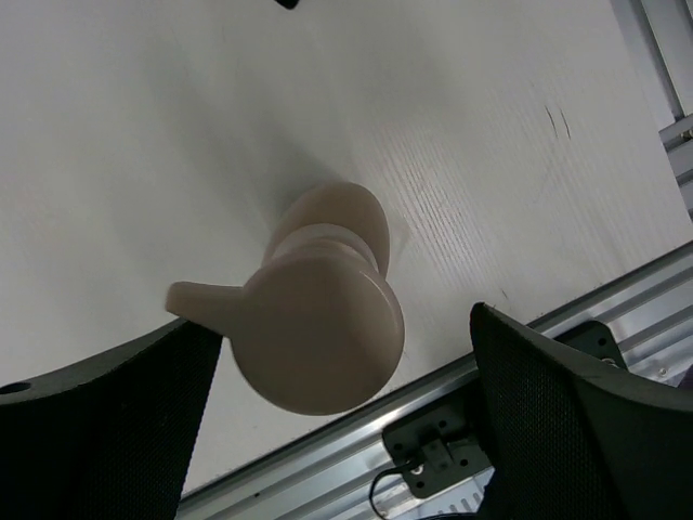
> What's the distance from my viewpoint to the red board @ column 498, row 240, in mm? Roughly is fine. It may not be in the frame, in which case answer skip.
skip
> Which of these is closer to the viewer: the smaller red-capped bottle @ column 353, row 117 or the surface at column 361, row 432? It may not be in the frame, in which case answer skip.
skip
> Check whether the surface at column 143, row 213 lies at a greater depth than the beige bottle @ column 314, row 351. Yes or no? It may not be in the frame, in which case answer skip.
Yes.
